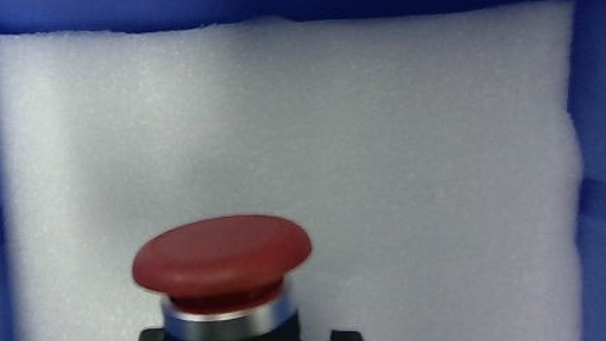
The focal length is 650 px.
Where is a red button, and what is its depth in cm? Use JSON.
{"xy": [224, 264], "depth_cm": 14.0}
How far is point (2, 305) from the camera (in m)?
0.196
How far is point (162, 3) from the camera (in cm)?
18.5
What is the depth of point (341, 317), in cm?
19.7
